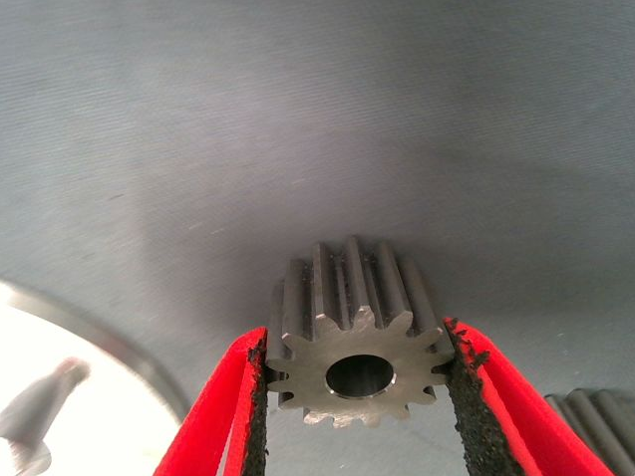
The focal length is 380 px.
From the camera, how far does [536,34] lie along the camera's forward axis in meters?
0.074

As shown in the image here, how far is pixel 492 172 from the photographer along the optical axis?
0.090 metres

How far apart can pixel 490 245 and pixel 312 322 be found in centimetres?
5.4

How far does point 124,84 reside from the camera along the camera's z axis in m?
0.075

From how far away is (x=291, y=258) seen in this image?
0.325 ft

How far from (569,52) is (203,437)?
0.102m

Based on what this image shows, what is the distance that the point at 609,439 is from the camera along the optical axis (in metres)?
0.128

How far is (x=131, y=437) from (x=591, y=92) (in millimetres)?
160

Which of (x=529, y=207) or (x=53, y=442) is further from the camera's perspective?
(x=53, y=442)

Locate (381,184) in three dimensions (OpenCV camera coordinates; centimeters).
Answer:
(1.5, -1.3, 9.0)

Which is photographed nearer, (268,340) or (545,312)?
(268,340)

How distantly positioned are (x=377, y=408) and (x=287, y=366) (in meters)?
0.027

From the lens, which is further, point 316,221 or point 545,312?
point 545,312

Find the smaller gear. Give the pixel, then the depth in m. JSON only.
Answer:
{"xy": [349, 297], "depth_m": 0.082}

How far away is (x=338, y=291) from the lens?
8.4cm

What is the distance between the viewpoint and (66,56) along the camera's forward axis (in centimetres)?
7.2

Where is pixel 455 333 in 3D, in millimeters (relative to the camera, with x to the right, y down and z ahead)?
(30, 21, 83)

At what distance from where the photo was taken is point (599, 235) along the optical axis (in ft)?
0.331
